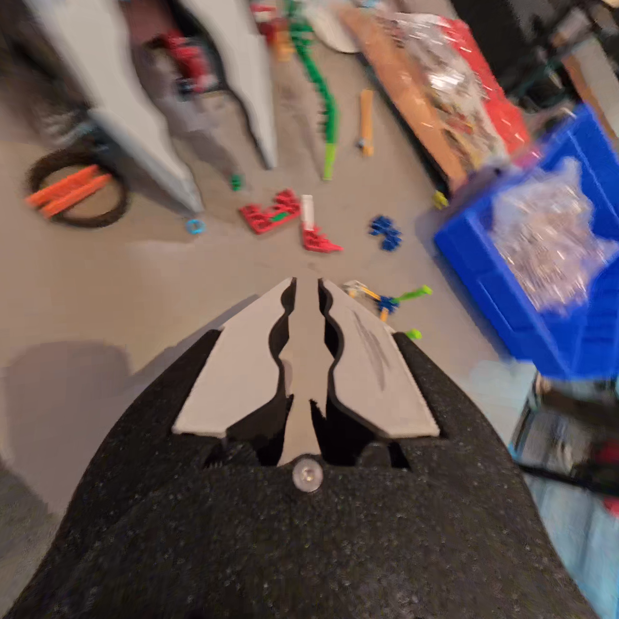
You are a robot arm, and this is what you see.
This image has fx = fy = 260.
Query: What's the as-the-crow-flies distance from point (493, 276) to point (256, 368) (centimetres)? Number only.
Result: 26.7
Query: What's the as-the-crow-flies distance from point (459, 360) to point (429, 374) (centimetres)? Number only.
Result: 22.8
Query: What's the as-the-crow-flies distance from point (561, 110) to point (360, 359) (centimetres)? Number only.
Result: 327.5
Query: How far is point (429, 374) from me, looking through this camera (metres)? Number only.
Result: 0.079
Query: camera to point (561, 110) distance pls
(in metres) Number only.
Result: 2.093
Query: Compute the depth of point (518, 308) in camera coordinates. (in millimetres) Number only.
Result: 257
